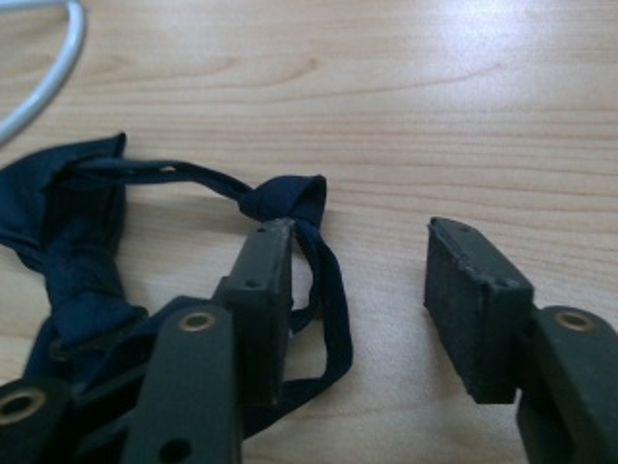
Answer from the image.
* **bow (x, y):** [64, 232]
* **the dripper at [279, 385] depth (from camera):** can't see any dripper
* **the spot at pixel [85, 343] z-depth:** 9.4 cm
